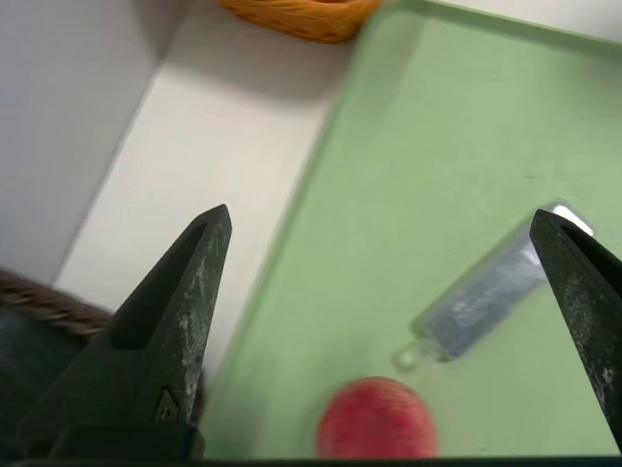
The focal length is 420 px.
From where this photo was taken, how far away is the pinkish-red peach?
around 0.214 m
Point to a slim grey case.
(484, 305)
What margin of depth does pixel (358, 35) have over pixel (46, 299)?
around 0.109 m
Along the viewing direction, how far away is pixel (600, 107)?
around 0.280 m
